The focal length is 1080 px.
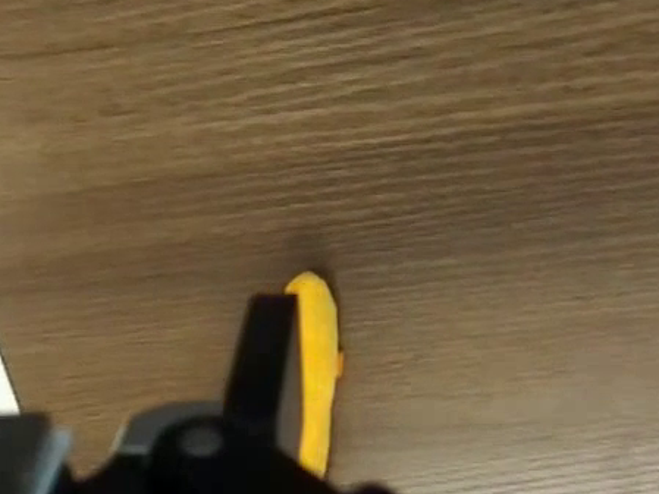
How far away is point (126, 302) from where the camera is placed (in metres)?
0.387

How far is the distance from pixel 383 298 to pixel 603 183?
0.278ft

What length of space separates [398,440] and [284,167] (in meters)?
0.113

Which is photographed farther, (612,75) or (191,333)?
(191,333)

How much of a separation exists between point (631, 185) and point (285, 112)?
0.385 feet

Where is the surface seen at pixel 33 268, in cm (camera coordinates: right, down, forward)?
(-10.2, 0.7, 38.5)

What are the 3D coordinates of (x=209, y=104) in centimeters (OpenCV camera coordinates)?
(-3.9, -4.7, 35.3)

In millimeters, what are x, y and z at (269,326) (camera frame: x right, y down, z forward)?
(-8, 11, 146)

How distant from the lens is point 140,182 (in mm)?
367

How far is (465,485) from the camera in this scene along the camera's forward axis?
1.328 ft

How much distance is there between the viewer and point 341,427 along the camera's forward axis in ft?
1.312

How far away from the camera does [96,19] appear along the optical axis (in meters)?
0.346

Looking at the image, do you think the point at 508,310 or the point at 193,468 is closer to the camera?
the point at 193,468

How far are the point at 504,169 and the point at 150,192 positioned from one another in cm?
11.9

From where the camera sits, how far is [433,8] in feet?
1.085

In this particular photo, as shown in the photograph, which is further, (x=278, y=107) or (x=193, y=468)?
(x=278, y=107)

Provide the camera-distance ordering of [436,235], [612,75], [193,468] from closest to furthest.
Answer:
[193,468], [612,75], [436,235]

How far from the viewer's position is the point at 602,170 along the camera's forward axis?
0.351 metres

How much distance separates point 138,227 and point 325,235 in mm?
64

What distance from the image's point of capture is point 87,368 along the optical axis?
0.400m

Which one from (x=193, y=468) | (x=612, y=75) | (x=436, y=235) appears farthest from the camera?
(x=436, y=235)

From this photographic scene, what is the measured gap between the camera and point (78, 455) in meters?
0.417
